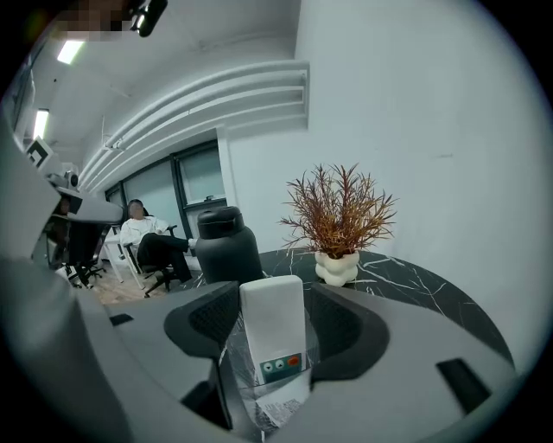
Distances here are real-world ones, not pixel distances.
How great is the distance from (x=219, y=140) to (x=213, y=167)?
0.493 m

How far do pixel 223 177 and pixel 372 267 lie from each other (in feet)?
5.142

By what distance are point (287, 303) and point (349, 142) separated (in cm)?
77.9

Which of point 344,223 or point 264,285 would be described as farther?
point 344,223

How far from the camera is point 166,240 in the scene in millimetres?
1116

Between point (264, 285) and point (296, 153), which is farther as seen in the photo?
point (296, 153)

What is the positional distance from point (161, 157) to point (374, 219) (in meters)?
2.583

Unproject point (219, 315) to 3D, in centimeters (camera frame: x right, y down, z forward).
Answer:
(-3.4, 5.7, 6.4)

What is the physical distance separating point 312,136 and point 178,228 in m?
2.361

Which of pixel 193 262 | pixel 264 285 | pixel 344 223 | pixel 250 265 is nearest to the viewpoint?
pixel 264 285

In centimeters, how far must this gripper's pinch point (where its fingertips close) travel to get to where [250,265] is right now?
15.9

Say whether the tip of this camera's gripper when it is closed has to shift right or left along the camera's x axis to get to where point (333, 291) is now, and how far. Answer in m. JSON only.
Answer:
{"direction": "right", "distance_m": 0.042}

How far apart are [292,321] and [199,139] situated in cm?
206.7

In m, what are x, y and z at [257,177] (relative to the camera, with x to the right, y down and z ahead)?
(-0.221, -0.488, 1.444)

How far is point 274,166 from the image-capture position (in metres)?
1.400

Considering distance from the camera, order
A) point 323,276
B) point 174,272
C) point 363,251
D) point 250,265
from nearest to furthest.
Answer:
1. point 250,265
2. point 323,276
3. point 363,251
4. point 174,272

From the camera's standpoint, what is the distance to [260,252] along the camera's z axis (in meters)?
1.680

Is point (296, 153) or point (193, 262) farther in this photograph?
point (193, 262)

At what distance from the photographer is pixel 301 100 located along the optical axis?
1.167m

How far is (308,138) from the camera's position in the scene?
4.237 feet

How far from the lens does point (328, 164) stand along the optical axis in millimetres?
908

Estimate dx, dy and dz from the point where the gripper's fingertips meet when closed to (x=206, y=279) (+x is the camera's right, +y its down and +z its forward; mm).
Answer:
(-147, 76, 146)

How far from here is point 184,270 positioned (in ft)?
4.091

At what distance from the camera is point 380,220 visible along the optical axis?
0.196 meters

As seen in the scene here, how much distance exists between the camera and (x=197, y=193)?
1823 mm

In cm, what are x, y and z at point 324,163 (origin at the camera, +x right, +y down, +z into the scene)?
(39.7, -46.6, 99.2)

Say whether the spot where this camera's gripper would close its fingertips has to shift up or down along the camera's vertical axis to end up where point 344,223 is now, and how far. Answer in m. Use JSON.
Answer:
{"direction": "up", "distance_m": 0.047}
